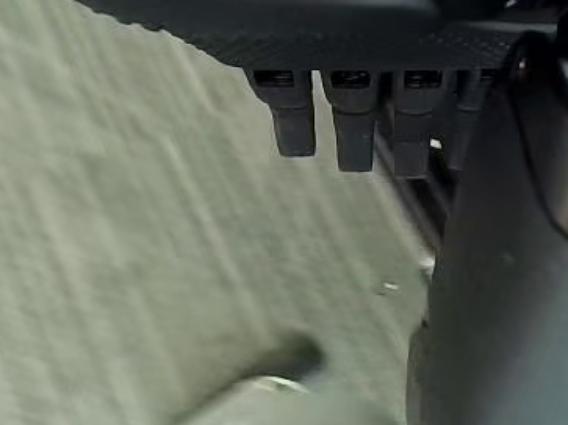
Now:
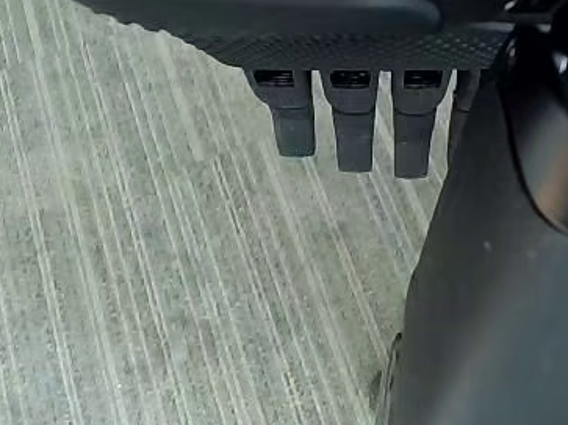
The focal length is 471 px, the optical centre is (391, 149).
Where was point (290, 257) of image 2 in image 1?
[58, 301]
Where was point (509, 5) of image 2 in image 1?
on the gripper
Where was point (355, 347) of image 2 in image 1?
[138, 385]
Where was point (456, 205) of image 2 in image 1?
on the gripper
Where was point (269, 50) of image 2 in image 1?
on the gripper
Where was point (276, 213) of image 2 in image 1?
[40, 256]
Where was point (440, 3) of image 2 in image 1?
on the gripper
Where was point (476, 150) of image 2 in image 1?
on the gripper
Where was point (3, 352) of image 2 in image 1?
out of view
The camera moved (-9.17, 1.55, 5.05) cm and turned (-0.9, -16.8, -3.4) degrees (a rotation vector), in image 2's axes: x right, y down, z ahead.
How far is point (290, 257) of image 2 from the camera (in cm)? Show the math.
Same point in image 1: (58, 301)
Lens distortion: small
With the camera's turn undone = (58, 301) rotated by (0.9, 16.8, 3.4) degrees = (228, 259)
Shift in x = 228 − 290 = -62 px
Pixels from centre = 228 − 391 = -163 px
Depth = (focal length × move right − pixels from centre × move ahead) / shift = (471 × (-9.17) − (-163) × 5.05) / (-62) = (-4319.07 − (-823.15)) / (-62) = -3495.92 / (-62) = 56.4 cm
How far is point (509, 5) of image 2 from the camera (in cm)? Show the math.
Same point in image 1: it moves with the camera, so can't triangulate
Estimated depth ≈ 5.7 cm
